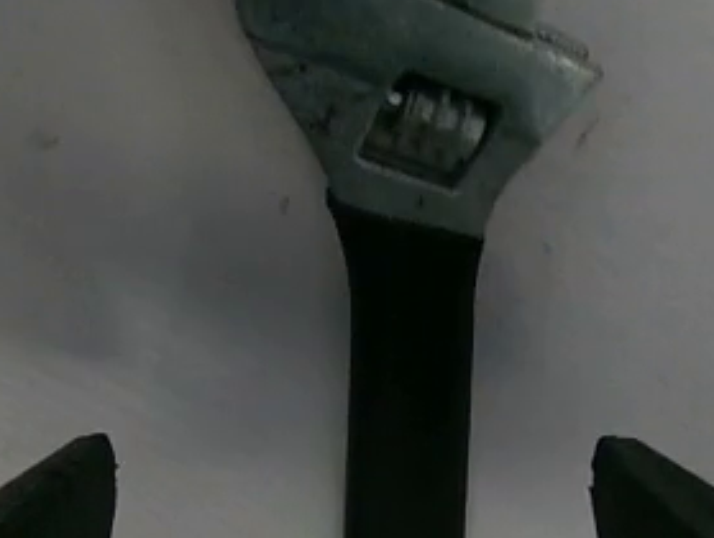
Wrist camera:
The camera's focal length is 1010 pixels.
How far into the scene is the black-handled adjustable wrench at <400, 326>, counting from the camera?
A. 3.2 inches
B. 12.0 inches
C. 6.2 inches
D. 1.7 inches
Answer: C
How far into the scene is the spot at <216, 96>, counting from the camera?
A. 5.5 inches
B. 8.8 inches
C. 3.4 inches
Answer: A
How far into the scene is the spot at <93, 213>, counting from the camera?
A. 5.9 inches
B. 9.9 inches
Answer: A
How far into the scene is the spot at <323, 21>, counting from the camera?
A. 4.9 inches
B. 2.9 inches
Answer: A
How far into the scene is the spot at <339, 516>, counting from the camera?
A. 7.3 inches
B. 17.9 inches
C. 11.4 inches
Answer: A
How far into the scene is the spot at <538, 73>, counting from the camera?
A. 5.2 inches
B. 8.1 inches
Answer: A
